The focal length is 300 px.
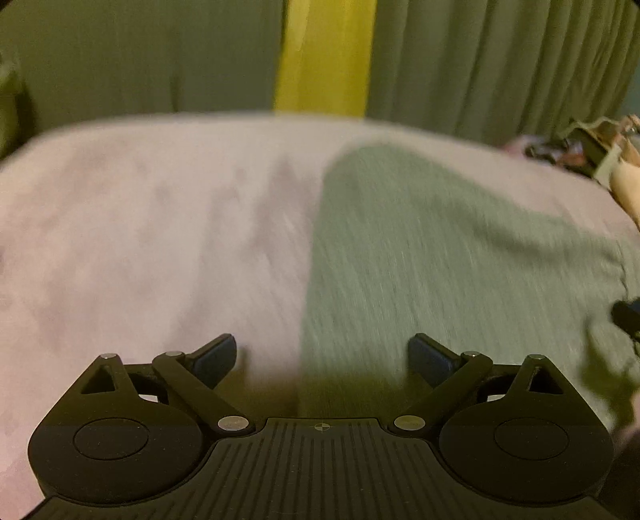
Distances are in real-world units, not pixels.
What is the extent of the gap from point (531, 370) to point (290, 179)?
11.41 inches

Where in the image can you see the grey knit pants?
(440, 256)

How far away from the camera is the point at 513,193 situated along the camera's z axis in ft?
1.178

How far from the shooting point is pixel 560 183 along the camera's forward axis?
0.424 meters

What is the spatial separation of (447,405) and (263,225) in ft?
0.746

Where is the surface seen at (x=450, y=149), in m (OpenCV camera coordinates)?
(0.206, -0.187, 0.411)

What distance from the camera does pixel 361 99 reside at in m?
0.969

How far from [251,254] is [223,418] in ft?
0.621

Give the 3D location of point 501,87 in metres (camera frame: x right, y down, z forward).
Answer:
(0.785, -0.779, 0.928)

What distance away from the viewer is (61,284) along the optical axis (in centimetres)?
19.9

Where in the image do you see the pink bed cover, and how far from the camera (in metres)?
(140, 239), 0.242 metres

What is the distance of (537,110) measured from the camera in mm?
991

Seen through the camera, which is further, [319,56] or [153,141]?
[319,56]

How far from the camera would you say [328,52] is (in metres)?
0.827

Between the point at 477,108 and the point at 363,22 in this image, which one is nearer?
the point at 363,22

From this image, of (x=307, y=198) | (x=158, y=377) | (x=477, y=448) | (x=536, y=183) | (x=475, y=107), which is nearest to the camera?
(x=477, y=448)

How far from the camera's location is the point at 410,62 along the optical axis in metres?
0.874

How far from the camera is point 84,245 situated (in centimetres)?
23.0

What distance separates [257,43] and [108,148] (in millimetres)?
736
